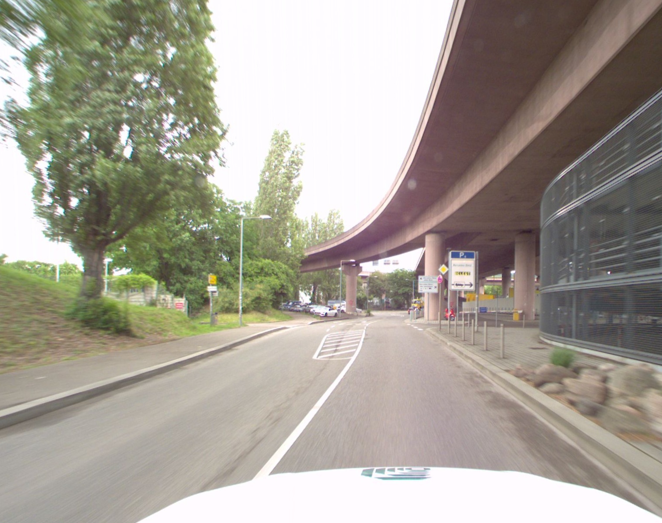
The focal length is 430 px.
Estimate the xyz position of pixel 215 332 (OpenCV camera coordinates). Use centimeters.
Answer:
(-628, 401, 2501)

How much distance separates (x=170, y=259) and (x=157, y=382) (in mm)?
38509

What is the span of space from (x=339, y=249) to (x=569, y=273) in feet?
215

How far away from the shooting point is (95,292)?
1819 cm

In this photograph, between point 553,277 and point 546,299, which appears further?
point 546,299

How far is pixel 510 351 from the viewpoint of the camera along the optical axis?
39.6 feet

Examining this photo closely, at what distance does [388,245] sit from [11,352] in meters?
49.9

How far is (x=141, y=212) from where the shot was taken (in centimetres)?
1870

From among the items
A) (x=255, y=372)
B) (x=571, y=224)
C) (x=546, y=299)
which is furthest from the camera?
(x=546, y=299)

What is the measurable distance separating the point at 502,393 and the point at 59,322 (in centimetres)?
1612

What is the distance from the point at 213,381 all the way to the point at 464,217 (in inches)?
1192

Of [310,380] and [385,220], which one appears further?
[385,220]

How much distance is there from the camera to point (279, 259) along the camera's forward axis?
55.6m

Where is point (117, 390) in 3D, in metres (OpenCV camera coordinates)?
(-4.05, 2.49, 8.73)

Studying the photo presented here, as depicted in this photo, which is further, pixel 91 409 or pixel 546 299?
pixel 546 299

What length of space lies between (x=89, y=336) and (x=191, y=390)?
34.4 ft

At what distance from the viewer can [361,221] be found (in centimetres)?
5931

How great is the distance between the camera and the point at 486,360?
33.0ft

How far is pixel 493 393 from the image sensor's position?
700 centimetres

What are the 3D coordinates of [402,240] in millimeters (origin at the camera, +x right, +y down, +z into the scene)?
(9373, -2545, 53256)

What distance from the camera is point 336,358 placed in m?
12.7

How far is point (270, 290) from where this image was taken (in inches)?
1830

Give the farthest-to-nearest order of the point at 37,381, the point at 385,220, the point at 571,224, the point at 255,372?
the point at 385,220 → the point at 571,224 → the point at 255,372 → the point at 37,381
